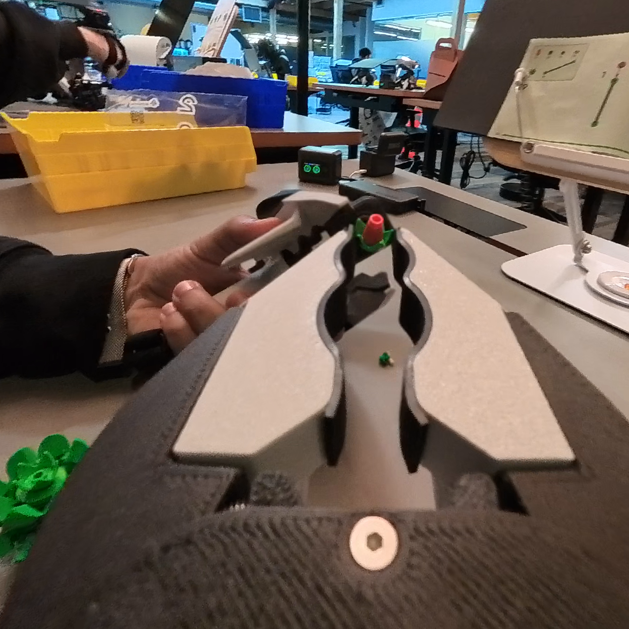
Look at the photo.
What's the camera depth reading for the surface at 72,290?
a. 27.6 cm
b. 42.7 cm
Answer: a.
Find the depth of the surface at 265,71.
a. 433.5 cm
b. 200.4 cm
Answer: a.
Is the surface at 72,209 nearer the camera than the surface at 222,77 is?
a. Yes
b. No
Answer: a.
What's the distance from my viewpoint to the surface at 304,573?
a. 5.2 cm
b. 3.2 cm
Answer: a.
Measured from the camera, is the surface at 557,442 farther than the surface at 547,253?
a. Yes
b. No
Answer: b.
